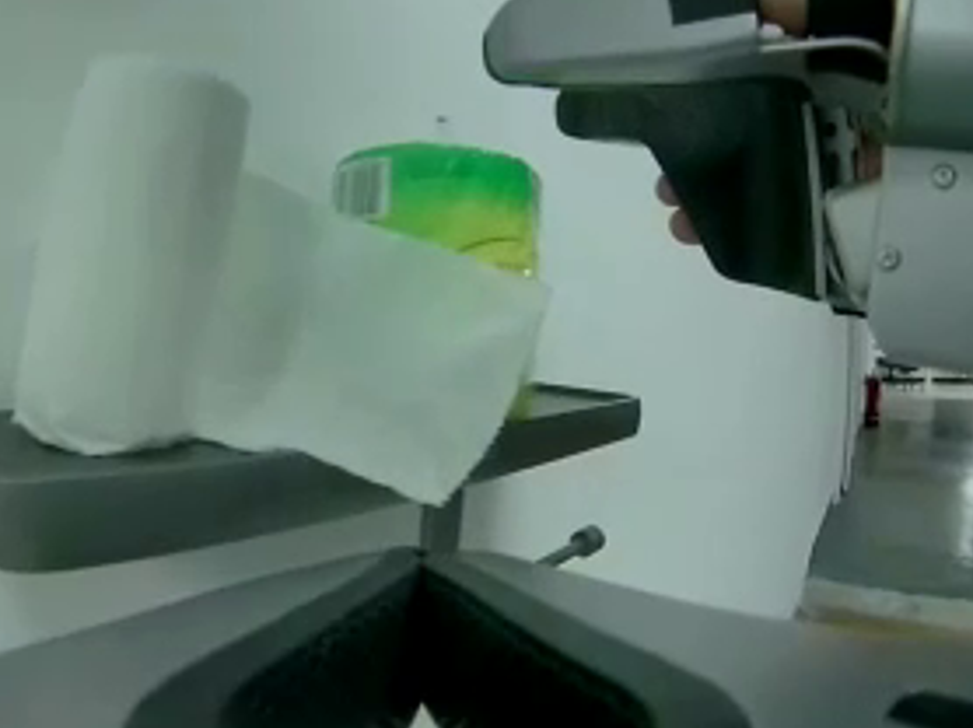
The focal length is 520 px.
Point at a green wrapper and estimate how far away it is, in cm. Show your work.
Pixel: (435, 194)
Edge pixels: (343, 158), (539, 224)
Span in pixels = √((539 − 343)² + (224 − 158)²) = 207 px
True span ≈ 7.9 cm
Distance from the camera = focal length × true span ÷ span in pixels = 520 × 7.9 ÷ 207 = 19.8 cm
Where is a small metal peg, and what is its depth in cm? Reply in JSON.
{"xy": [579, 547], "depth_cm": 27.3}
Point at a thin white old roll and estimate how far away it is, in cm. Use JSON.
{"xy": [124, 260], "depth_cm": 11.9}
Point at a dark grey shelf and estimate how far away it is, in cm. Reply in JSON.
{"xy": [103, 488], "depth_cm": 9.4}
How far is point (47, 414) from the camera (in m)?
0.12
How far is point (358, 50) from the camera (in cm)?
25.9
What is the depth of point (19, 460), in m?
0.10
